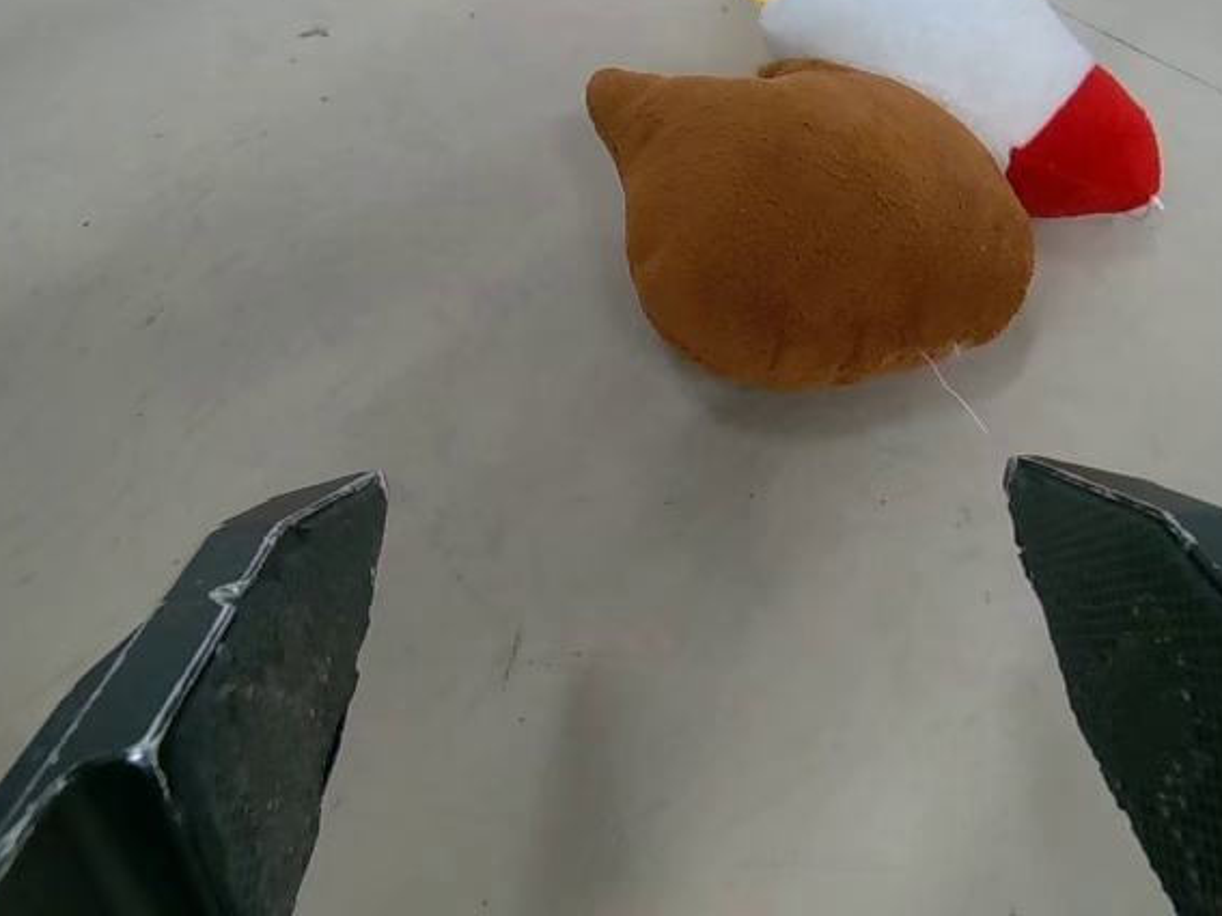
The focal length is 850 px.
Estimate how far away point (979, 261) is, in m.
0.172
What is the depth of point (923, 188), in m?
0.166
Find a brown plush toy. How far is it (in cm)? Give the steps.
Position in the image: (828, 236)
Edge pixels: (628, 233), (1026, 214)
Size in the image = √((1026 − 628)² + (233 − 214)²) = 398 px
Actual size ≈ 8.3 cm
Distance = focal length × actual size / size in the image = 850 × 8.3 / 398 = 17.7 cm
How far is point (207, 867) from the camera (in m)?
0.061
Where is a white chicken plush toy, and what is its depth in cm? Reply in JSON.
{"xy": [942, 20], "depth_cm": 20.0}
